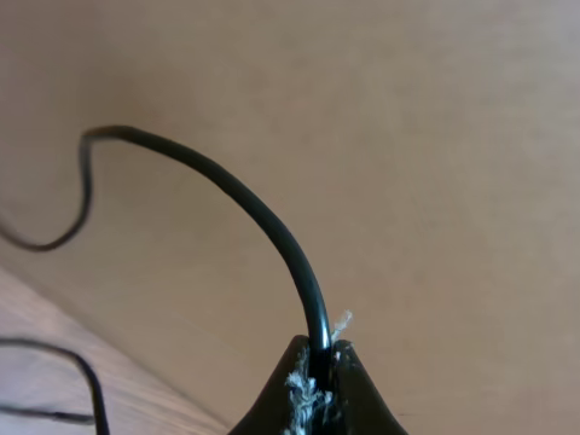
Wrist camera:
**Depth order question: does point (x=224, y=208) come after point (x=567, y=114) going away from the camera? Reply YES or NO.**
YES

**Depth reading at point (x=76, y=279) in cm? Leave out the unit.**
39.0

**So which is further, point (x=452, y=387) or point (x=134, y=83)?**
point (x=452, y=387)

